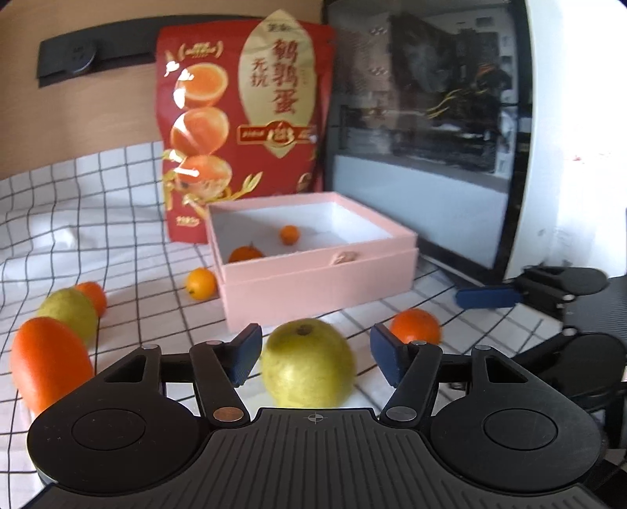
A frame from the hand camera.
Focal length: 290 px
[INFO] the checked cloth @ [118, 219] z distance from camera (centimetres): 38
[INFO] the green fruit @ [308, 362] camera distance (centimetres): 15
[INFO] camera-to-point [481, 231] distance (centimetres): 28
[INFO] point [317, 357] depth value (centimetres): 15
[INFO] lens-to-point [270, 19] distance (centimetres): 34
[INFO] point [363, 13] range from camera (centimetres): 32
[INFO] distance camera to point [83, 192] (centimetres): 37
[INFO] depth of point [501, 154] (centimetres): 32
